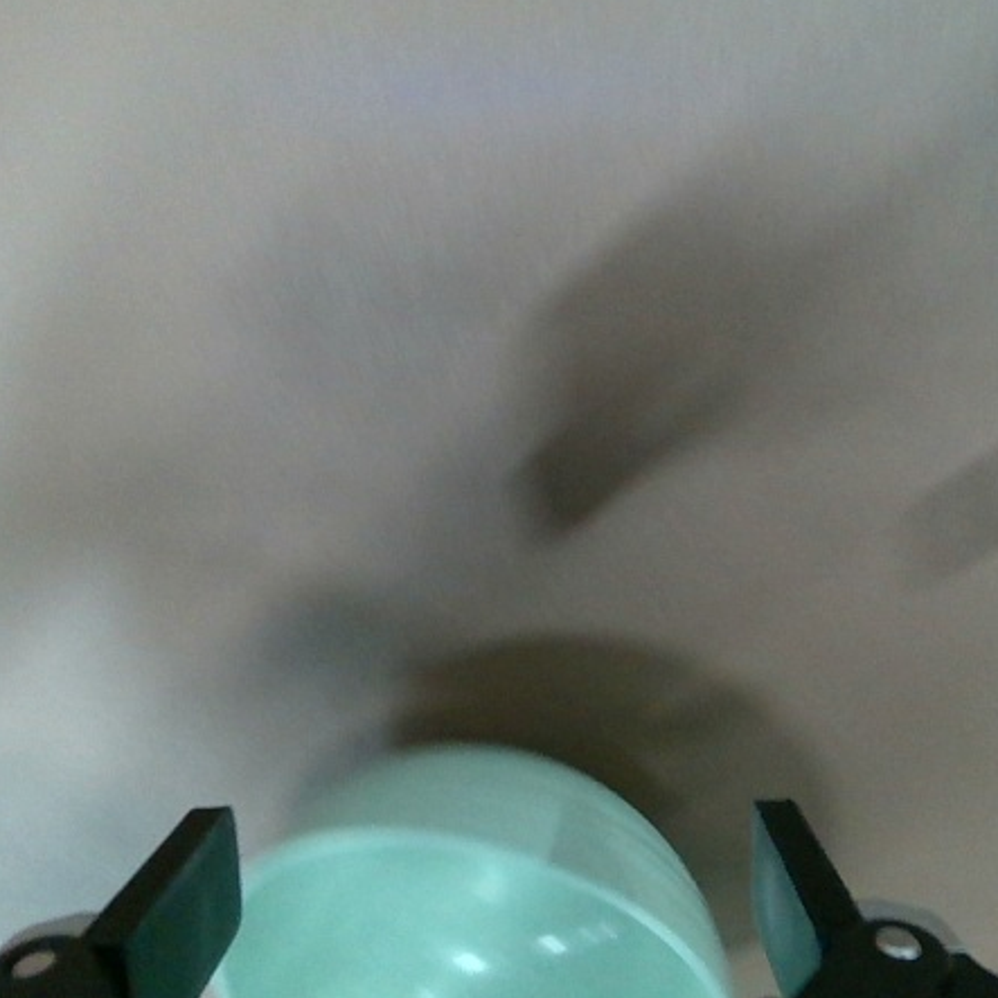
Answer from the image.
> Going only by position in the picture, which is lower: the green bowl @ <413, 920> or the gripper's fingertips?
the green bowl @ <413, 920>
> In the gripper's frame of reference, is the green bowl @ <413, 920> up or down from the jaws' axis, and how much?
2.6 inches down
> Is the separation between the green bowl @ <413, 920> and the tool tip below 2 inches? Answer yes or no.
no
